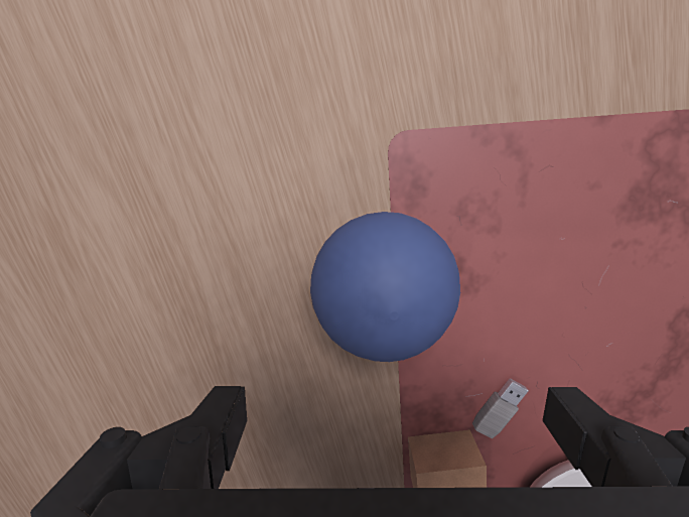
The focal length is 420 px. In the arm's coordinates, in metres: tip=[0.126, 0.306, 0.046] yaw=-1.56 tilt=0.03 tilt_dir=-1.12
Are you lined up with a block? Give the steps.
Block: pixel (446, 461)
Going straight down, the gripper lands at: (378, 321)
Error right in the picture ≈ 0.046 m
Error up in the picture ≈ -0.104 m
Picture right, in the arm's axes = (cos(yaw), sin(yaw)) = (cos(-1.56), sin(-1.56)) = (0.011, -1.000)
Picture up, in the arm's axes = (-sin(yaw), cos(yaw)) = (1.000, 0.011)
Move = error right × picture right + error up × picture up = 0.046 × (0.011, -1.000) + (-0.104) × (1.000, 0.011) = (-0.103, -0.047) m
New position = tip + move = (0.126, 0.306) + (-0.103, -0.047) = (0.023, 0.259) m
Length of the move = √((-0.103)² + (-0.047)²) = 0.113 m
Lined up (within 0.02 m)? 0.113 ≥ 0.02, so no
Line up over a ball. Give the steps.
Ball: pixel (385, 286)
Going straight down, the gripper lands at: (378, 321)
Error right in the picture ≈ 0.002 m
Error up in the picture ≈ 0.014 m
Picture right, in the arm's axes = (cos(yaw), sin(yaw)) = (cos(-1.56), sin(-1.56)) = (0.011, -1.000)
Picture up, in the arm's axes = (-sin(yaw), cos(yaw)) = (1.000, 0.011)
Move = error right × picture right + error up × picture up = 0.002 × (0.011, -1.000) + 0.014 × (1.000, 0.011) = (0.014, -0.002) m
New position = tip + move = (0.126, 0.306) + (0.014, -0.002) = (0.140, 0.304) m
Length of the move = √(0.014² + (-0.002)²) = 0.014 m
Lined up to begin with (within 0.02 m)? 0.014 < 0.02, so yes
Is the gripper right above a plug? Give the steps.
Plug: pixel (499, 408)
Going straight down, the gripper lands at: (378, 321)
Error right in the picture ≈ 0.078 m
Error up in the picture ≈ -0.080 m
Picture right, in the arm's axes = (cos(yaw), sin(yaw)) = (cos(-1.56), sin(-1.56)) = (0.011, -1.000)
Picture up, in the arm's axes = (-sin(yaw), cos(yaw)) = (1.000, 0.011)
Move = error right × picture right + error up × picture up = 0.078 × (0.011, -1.000) + (-0.080) × (1.000, 0.011) = (-0.079, -0.079) m
New position = tip + move = (0.126, 0.306) + (-0.079, -0.079) = (0.047, 0.227) m
Length of the move = √((-0.079)² + (-0.079)²) = 0.112 m
Lined up (within 0.02 m)? 0.112 ≥ 0.02, so no
